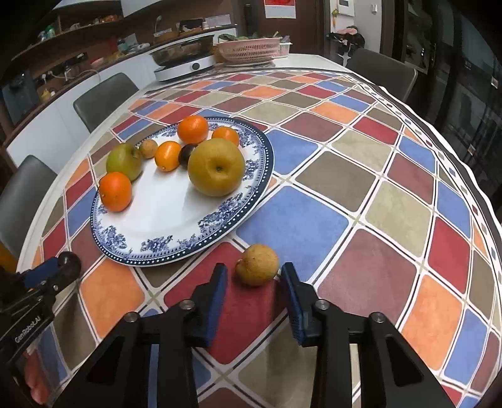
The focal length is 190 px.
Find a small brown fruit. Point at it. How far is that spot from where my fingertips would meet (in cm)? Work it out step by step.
Where the fingertips would meet: at (255, 269), depth ≈ 12.9 cm
Small brown fruit: at (258, 264), depth ≈ 11.0 cm
Ahead = object depth - fingertip depth = 11.0 - 12.9 = -1.9 cm
Right of the fingertips ≈ 0.1 cm
Down from the fingertips ≈ -0.9 cm
Straight-line distance = sqrt(ahead^2 + right^2 + down^2) = sqrt((-1.9)^2 + 0.1^2 + (-0.9)^2) = 2.1 cm
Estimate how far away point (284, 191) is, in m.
0.169
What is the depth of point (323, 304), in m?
0.077
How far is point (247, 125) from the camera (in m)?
0.218
